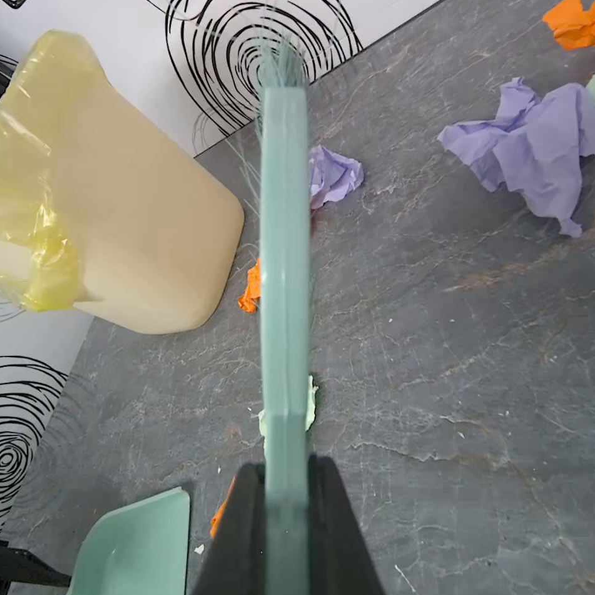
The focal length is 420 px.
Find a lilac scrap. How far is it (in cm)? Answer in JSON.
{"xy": [525, 151], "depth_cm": 26.9}
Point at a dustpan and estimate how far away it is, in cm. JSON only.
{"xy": [129, 573], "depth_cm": 37.9}
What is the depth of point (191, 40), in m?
0.649
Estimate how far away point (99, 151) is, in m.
0.395
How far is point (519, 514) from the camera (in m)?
0.204
